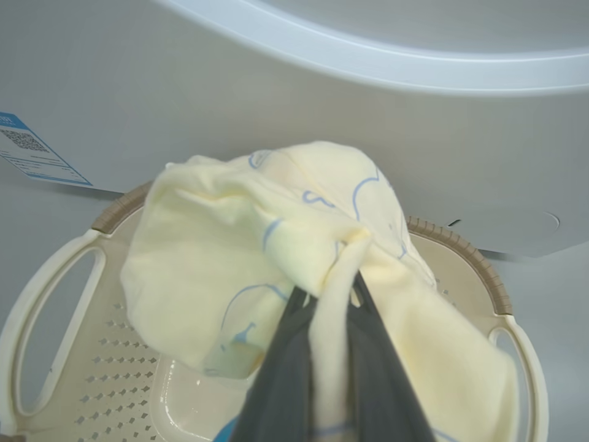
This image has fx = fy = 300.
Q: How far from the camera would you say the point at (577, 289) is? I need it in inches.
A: 15.3 inches.
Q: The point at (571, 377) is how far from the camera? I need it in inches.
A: 13.4 inches.
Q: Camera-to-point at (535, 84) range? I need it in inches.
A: 4.5 inches.
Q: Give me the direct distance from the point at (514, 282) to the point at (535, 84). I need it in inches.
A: 14.1 inches.
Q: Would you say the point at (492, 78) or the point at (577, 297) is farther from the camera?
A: The point at (577, 297).
